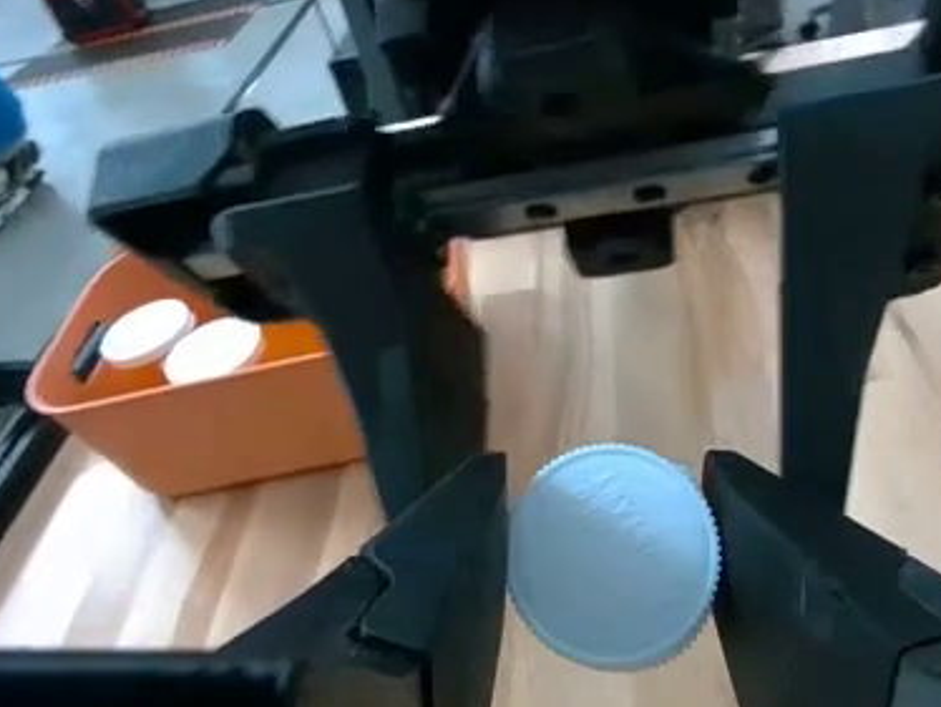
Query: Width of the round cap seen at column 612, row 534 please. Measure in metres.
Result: 0.024 m
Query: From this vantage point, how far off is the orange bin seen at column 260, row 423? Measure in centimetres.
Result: 36.2 cm
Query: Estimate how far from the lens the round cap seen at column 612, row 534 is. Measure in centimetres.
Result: 9.4 cm
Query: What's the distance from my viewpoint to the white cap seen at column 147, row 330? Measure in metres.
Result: 0.401 m
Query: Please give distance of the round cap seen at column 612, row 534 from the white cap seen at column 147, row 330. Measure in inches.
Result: 14.5 in
